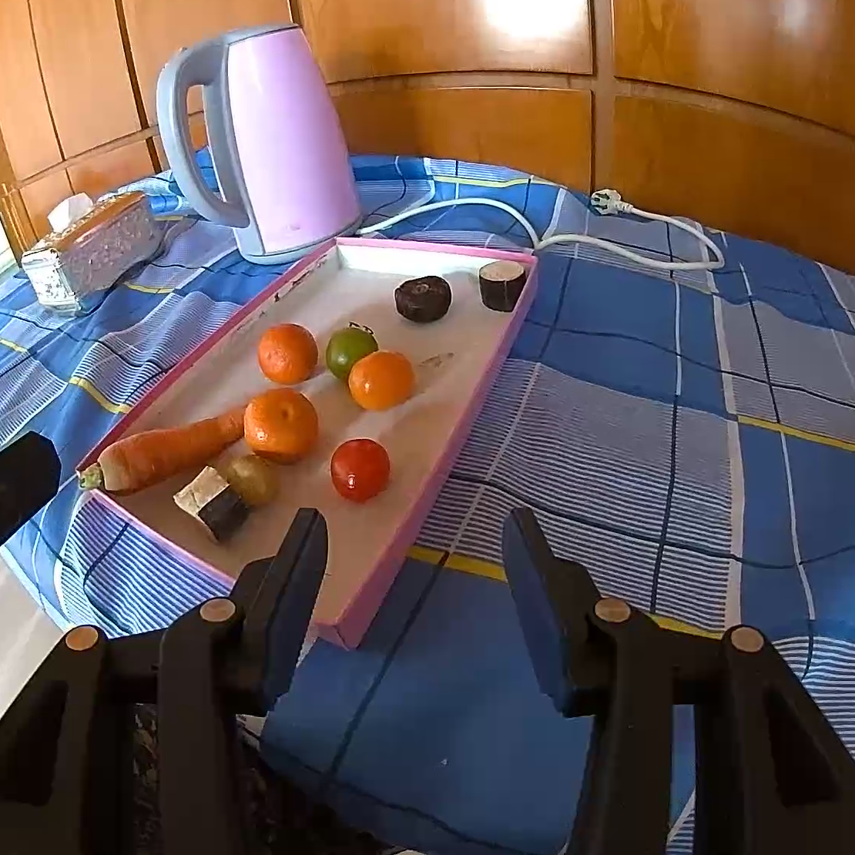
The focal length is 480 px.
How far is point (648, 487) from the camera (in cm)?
22.1
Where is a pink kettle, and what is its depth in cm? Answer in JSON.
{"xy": [284, 193], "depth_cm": 41.3}
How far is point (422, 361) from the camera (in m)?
0.307
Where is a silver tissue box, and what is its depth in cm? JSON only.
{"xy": [78, 263], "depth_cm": 44.2}
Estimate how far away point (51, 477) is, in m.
0.097
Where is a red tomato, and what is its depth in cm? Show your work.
Location: (361, 461)
Edges: (360, 438), (360, 501)
Apparent size = 501 - 438 = 63 px
Real size ≈ 3.0 cm
Distance from the camera = focal length × real size / apparent size = 480 × 3.0 / 63 = 22.9 cm
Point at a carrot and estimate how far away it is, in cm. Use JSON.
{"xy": [139, 461], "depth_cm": 21.5}
